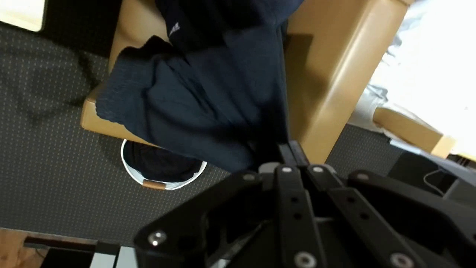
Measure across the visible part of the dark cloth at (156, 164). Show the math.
Real span ≈ 35.6 cm
Edge pixels: (123, 156), (194, 173)
Span in pixels = √((194 - 123)² + (173 - 156)²) = 73 px
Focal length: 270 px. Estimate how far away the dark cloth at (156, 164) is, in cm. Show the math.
Distance from the camera = focal length × real span / span in pixels = 270 × 35.6 / 73 = 131.7 cm
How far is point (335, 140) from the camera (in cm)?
85.9
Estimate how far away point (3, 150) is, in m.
1.451
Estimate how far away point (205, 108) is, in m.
0.182
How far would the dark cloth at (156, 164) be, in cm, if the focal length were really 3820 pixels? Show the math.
Distance from the camera = focal length × real span / span in pixels = 3820 × 35.6 / 73 = 1862.9 cm
